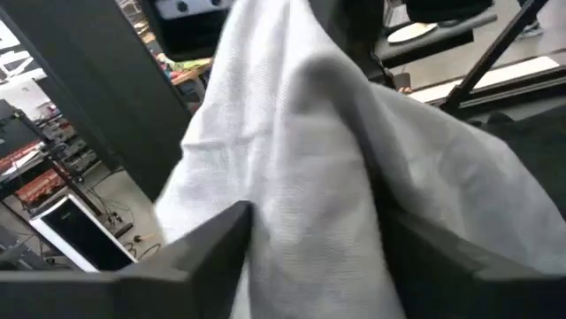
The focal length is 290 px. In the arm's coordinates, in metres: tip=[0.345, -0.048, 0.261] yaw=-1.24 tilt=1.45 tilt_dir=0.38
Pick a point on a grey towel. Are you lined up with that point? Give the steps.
Grey towel: at (301, 177)
Going straight down, the gripper lands at: (312, 212)
Offset right in the picture: about 0.002 m
Offset up in the picture: about -0.011 m (measured in the arm's xy plane; from this camera angle, the point appears above the landing spot)
Picture right, in the arm's axes = (cos(yaw), sin(yaw)) = (cos(-1.24), sin(-1.24)) = (0.325, -0.946)
Picture up, in the arm's axes = (-sin(yaw), cos(yaw)) = (0.946, 0.325)
Move = offset right * picture right + offset up * picture up = 0.002 * (0.325, -0.946) + (-0.011) * (0.946, 0.325) = (-0.010, -0.005) m
Goal = tip + move = (0.345, -0.048) + (-0.010, -0.005) = (0.335, -0.053) m
Length of the move = sqrt((-0.010)^2 + (-0.005)^2) = 0.011 m
Lined up (within 0.02 m)? 0.011 < 0.02, so yes
